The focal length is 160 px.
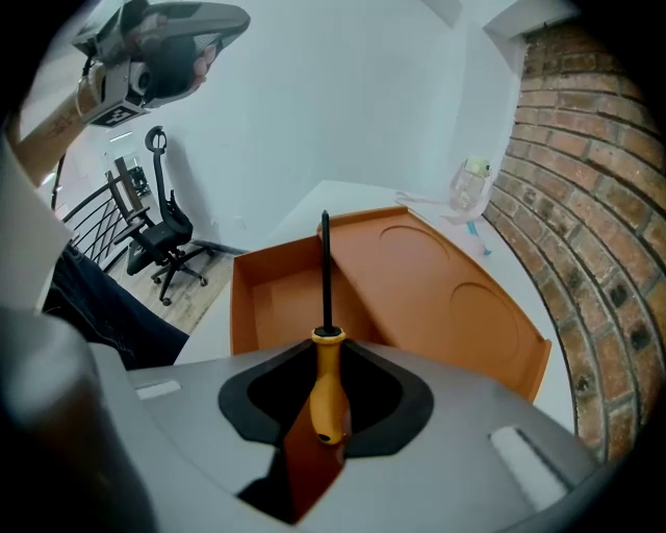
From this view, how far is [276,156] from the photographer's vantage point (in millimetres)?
637

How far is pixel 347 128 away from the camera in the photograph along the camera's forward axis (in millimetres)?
501

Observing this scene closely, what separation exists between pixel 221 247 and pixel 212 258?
0.145 m

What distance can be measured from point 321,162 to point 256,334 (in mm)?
697

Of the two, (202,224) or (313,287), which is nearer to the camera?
(313,287)

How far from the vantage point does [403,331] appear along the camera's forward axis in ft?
0.326

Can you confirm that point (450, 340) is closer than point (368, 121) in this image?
Yes

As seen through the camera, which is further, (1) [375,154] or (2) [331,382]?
(1) [375,154]

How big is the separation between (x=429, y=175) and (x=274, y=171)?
0.705 m

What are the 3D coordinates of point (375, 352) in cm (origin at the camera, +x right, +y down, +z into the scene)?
(2.6, 5.3, 8.4)

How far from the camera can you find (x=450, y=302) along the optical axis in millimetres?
111

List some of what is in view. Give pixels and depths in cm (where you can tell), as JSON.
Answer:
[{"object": "black shaft", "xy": [325, 265]}, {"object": "yellow-orange handle", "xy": [328, 391], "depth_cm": 9.6}, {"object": "office chair", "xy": [161, 245]}, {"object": "open box", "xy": [273, 302], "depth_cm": 18.3}]

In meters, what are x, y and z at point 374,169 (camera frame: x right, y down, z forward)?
(0.178, -0.393, 0.583)

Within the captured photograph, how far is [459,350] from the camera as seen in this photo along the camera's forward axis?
0.280 feet

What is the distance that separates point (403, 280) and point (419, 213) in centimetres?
33.5

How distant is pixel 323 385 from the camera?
97 millimetres

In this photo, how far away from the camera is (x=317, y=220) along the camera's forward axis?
0.333m

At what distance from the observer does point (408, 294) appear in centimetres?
12.0
